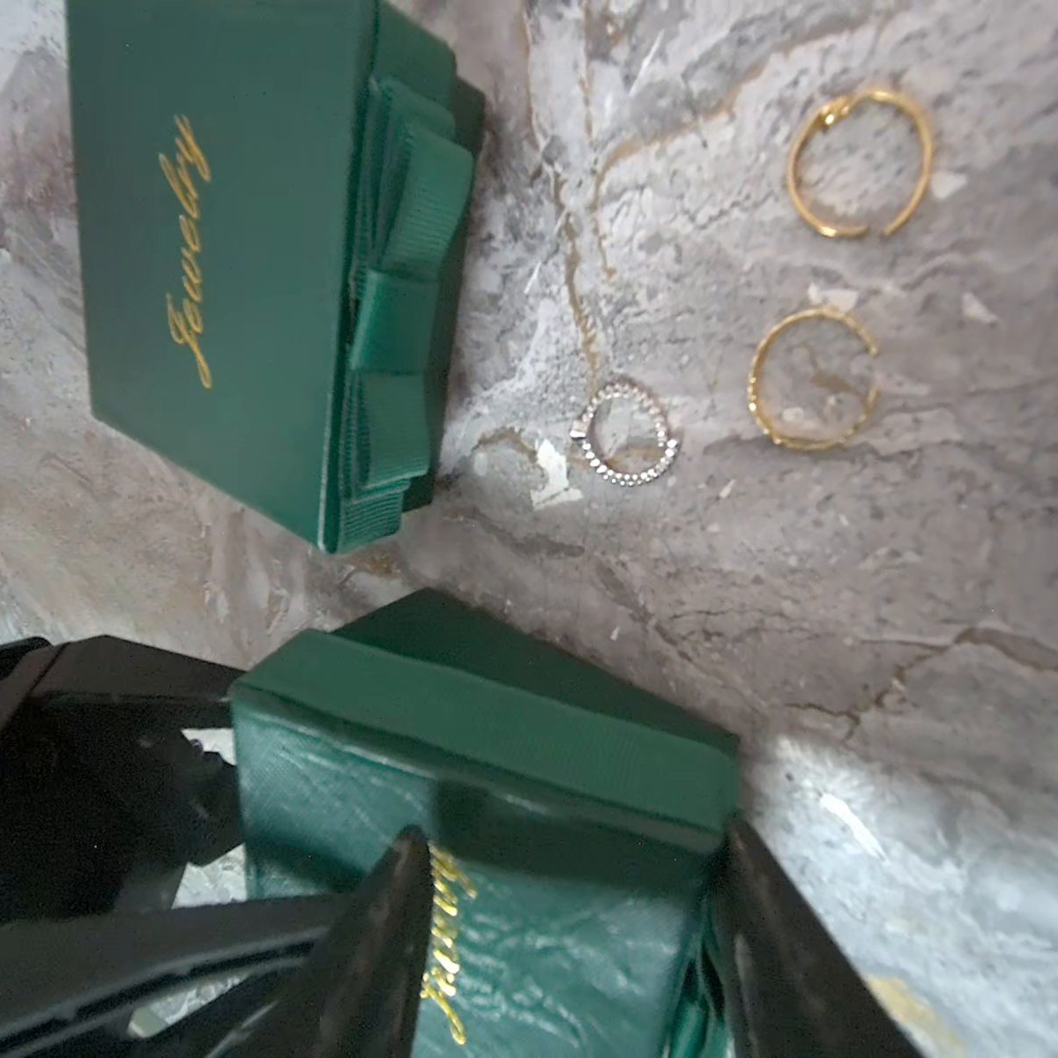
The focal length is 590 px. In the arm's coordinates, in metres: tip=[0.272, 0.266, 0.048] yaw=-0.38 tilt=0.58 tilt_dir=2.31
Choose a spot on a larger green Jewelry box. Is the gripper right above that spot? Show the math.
Larger green Jewelry box: at (279, 126)
Spot straight below the gripper: (581, 859)
Offset right in the image ≈ -0.057 m
Offset up in the image ≈ 0.108 m
Image right, in the arm's axes = (cos(yaw), sin(yaw)) = (cos(-0.38), sin(-0.38)) = (0.929, -0.371)
Image up, in the arm's axes = (-sin(yaw), cos(yaw)) = (0.371, 0.929)
Move = offset right · image right + offset up · image up = -0.057 · (0.929, -0.371) + 0.108 · (0.371, 0.929) = (-0.013, 0.121) m
Goal = tip + move = (0.272, 0.266) + (-0.013, 0.121) = (0.259, 0.387) m
Distance to move = √((-0.013)² + 0.121²) = 0.122 m
Lined up (within 0.02 m)? 0.122 ≥ 0.02, so no
